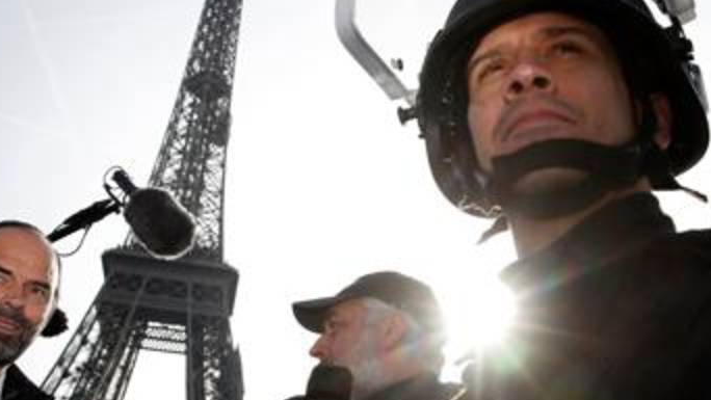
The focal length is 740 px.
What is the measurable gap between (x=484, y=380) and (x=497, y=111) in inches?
31.5

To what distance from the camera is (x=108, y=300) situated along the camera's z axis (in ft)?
132

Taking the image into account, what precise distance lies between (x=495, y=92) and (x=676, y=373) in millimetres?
1212

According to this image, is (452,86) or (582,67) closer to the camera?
(582,67)

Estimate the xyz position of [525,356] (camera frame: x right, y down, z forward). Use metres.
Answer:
(0.36, 0.33, 1.57)

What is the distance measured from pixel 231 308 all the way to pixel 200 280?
7.85 feet

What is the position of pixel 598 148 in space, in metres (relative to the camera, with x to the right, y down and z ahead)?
(0.64, -0.14, 1.90)

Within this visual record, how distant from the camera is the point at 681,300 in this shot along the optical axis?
123cm

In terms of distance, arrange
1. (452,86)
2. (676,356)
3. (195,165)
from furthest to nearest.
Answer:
1. (195,165)
2. (452,86)
3. (676,356)

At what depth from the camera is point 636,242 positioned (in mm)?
1758

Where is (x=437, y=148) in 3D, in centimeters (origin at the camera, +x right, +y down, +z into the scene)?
(31, -20, 277)

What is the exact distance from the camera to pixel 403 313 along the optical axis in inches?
190

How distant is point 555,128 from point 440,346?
9.93ft

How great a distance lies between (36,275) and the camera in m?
4.57

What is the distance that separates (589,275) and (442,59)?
4.06 feet

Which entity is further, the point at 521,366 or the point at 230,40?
the point at 230,40

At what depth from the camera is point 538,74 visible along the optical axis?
207cm

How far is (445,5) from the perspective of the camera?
3.05 m

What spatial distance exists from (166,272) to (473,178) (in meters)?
40.5

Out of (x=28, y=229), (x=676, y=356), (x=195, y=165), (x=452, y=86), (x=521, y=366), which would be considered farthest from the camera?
(x=195, y=165)

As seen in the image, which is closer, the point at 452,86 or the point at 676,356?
the point at 676,356

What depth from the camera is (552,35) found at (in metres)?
2.22

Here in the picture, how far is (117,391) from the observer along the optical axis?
41.0 metres
